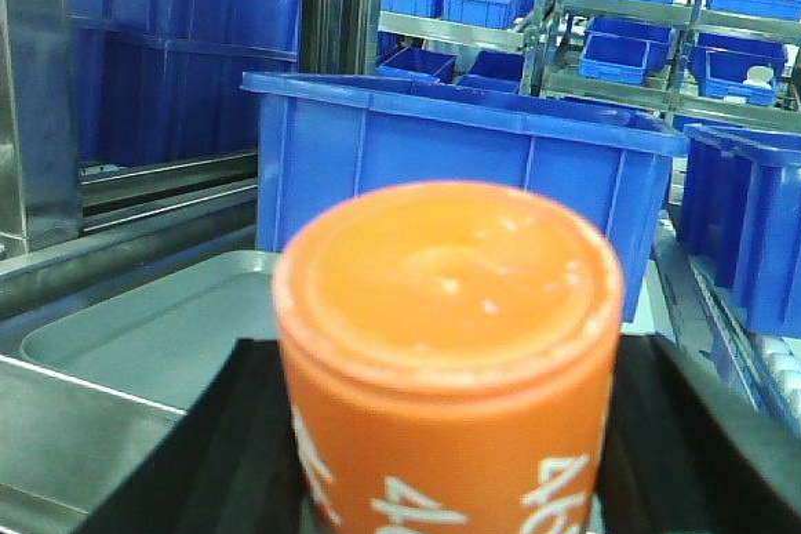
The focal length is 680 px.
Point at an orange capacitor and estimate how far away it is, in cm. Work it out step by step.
Pixel: (448, 302)
Edge pixels: (283, 365), (614, 365)
Size in the image = 614 − 283 = 331 px
True size ≈ 4.1 cm
Depth = focal length × true size ÷ size in the image = 680 × 4.1 ÷ 331 = 8.4 cm
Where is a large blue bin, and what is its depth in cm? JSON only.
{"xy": [455, 151], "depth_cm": 54.9}
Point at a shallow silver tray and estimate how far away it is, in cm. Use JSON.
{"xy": [153, 329], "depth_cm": 44.8}
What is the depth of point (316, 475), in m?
0.086
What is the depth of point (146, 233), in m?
0.581
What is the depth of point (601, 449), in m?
0.093
